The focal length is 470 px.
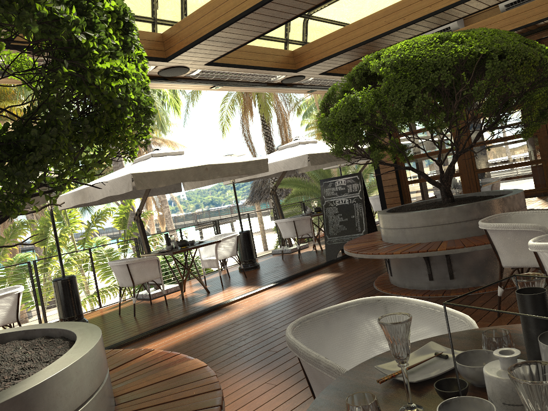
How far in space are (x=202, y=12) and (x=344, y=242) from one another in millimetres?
4532

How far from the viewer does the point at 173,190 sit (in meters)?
8.97

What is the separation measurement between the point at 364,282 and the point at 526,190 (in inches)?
138

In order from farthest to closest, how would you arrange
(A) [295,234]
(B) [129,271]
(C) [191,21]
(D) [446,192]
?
1. (A) [295,234]
2. (B) [129,271]
3. (D) [446,192]
4. (C) [191,21]

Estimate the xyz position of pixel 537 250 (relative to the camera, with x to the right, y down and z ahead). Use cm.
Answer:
(145, 30, 261)

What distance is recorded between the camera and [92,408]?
181 cm

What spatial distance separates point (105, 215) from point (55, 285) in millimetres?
7386

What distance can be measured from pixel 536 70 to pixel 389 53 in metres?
1.31

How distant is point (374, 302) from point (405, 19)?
14.7 feet

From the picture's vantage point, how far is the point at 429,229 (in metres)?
4.90

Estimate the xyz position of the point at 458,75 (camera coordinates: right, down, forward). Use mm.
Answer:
(2093, -1377, 5387)

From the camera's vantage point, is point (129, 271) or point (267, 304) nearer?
point (267, 304)

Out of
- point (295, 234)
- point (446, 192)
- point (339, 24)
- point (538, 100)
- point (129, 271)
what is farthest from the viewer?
point (295, 234)

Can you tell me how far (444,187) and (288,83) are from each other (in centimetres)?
322

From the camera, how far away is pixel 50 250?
1160cm

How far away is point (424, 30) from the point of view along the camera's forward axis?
5.95 m

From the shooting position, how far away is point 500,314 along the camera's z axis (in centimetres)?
382

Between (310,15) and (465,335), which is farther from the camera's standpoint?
(310,15)

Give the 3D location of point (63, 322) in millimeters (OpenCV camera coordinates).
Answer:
(-1119, 673, 2522)

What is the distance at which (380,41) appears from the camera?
6.09 meters

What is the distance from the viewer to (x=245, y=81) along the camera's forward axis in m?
6.67

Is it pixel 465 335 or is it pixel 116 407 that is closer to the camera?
pixel 465 335

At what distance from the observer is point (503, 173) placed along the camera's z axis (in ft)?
25.5
